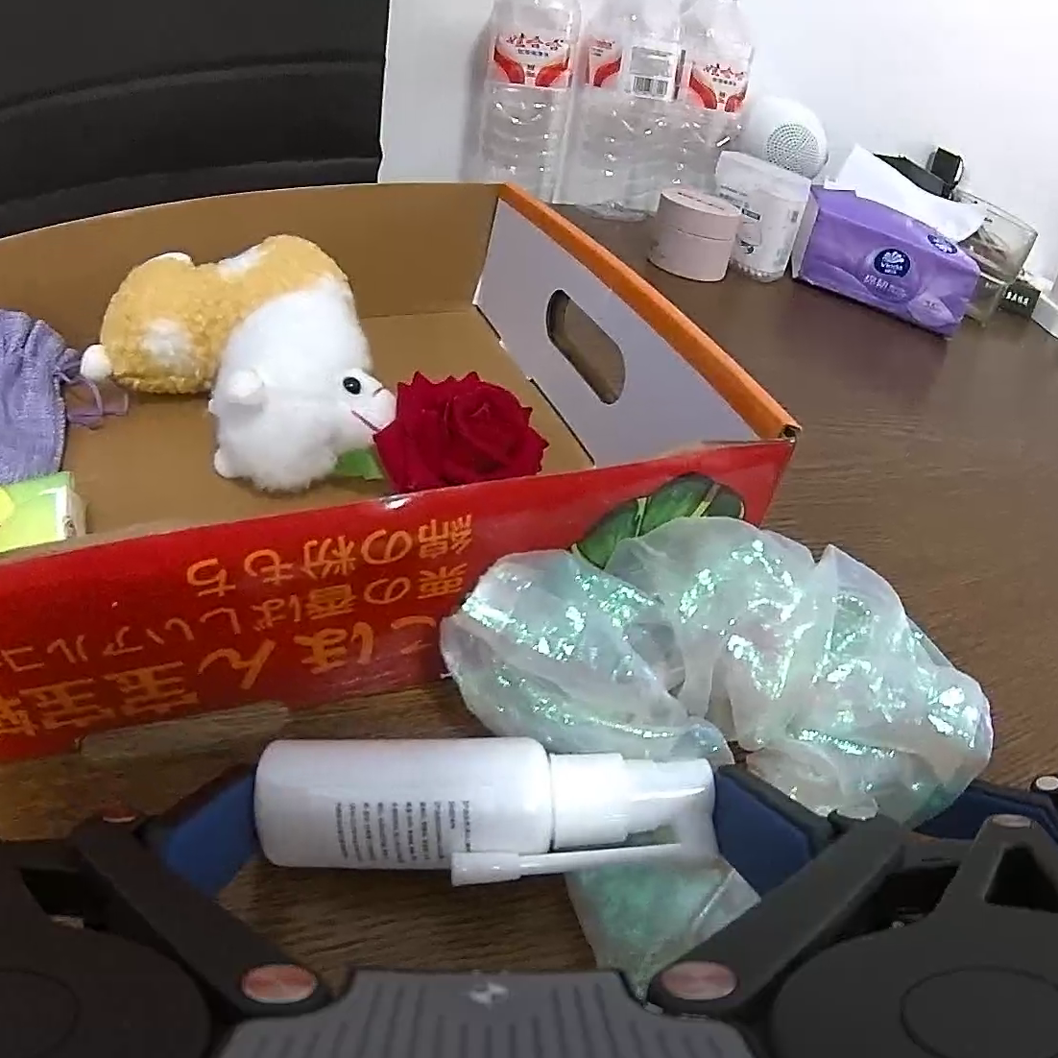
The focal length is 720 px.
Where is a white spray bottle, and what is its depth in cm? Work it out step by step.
Pixel: (441, 808)
Edge pixels: (483, 737), (483, 882)
Span in the image = 882 - 737 = 145 px
Actual span ≈ 2.8 cm
Depth = focal length * actual span / span in the image = 720 * 2.8 / 145 = 13.9 cm
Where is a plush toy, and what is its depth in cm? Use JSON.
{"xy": [268, 357], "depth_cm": 21.7}
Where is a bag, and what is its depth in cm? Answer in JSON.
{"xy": [738, 645], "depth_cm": 14.6}
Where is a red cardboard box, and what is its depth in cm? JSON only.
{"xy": [210, 664], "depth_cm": 15.5}
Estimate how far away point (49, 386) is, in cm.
24.6
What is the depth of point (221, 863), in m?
0.114
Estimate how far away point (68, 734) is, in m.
0.157
